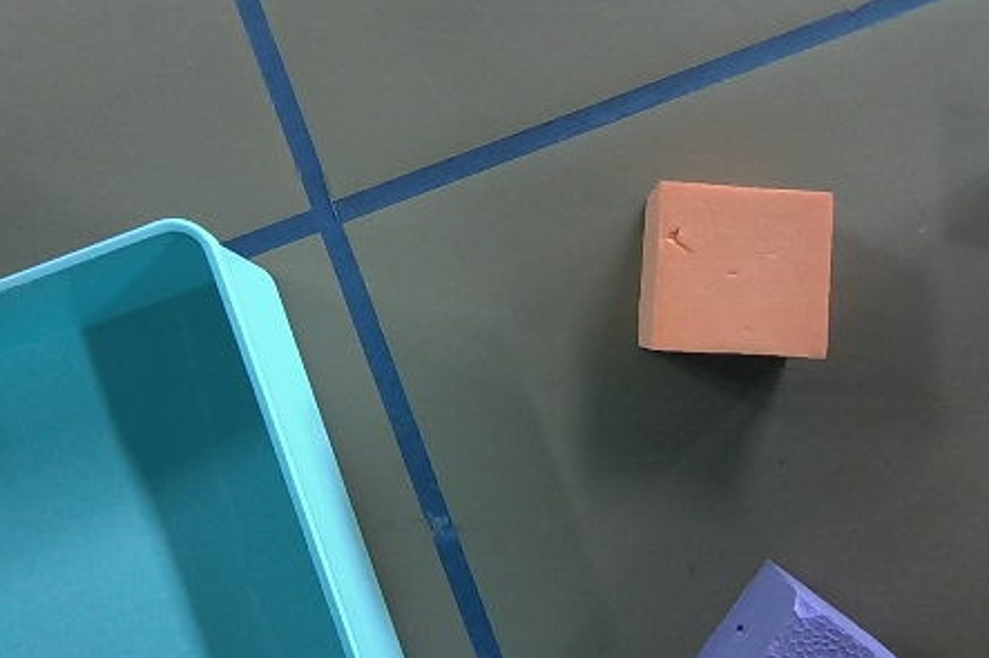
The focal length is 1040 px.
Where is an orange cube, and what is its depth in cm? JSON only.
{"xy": [735, 279], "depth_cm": 36.7}
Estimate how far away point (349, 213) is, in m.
0.427
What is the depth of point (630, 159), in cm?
42.9
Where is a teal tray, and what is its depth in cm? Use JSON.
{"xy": [101, 572], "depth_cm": 41.5}
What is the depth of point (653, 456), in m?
0.422
